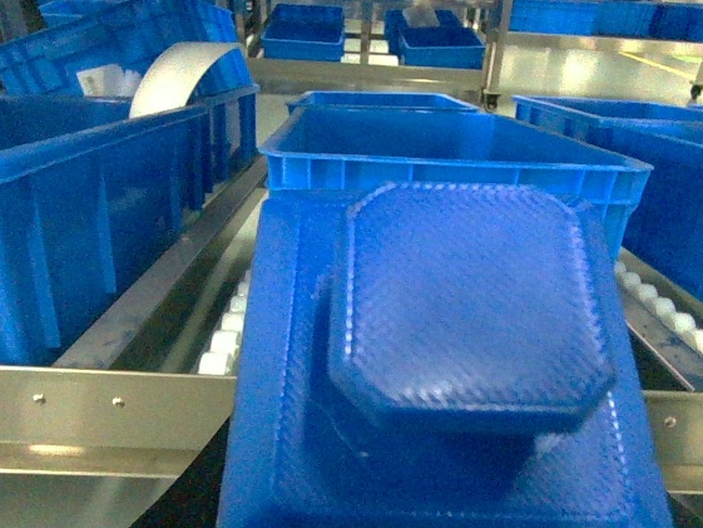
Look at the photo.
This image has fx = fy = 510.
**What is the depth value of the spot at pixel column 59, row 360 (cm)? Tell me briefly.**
Measured from the camera, the spot at pixel column 59, row 360 is 36.7cm away.

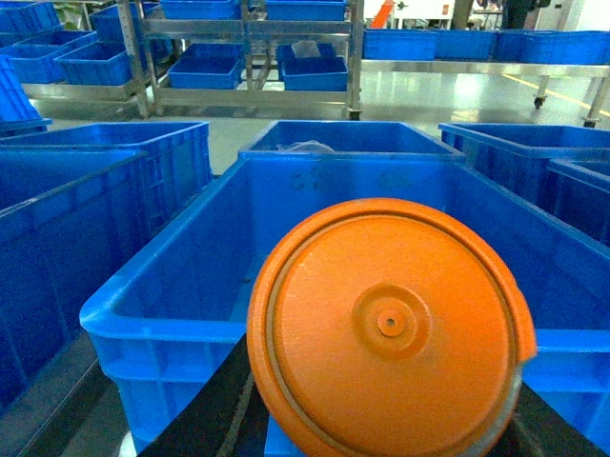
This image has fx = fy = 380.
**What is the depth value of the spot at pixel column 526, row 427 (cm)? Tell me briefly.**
Measured from the camera, the spot at pixel column 526, row 427 is 6.0cm away.

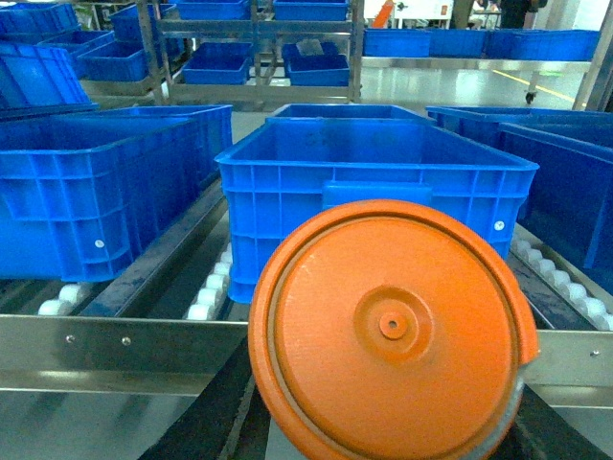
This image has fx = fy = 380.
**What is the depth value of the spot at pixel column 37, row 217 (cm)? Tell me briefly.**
Measured from the camera, the spot at pixel column 37, row 217 is 43.0cm away.

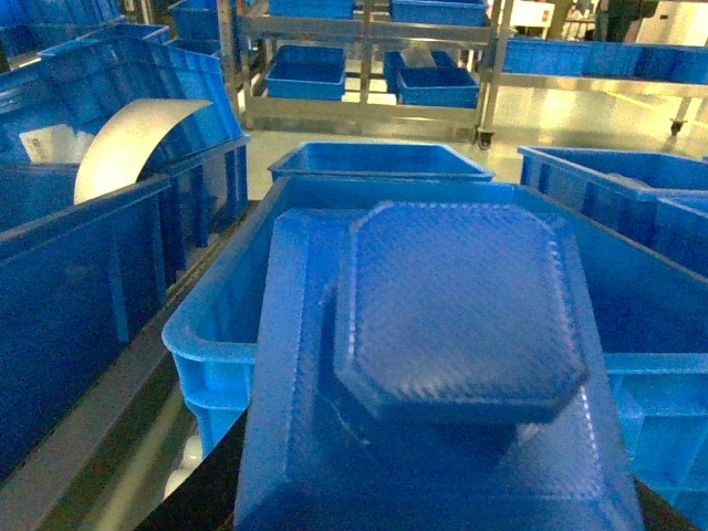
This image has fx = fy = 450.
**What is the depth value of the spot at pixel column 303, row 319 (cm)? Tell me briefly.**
Measured from the camera, the spot at pixel column 303, row 319 is 6.9cm away.

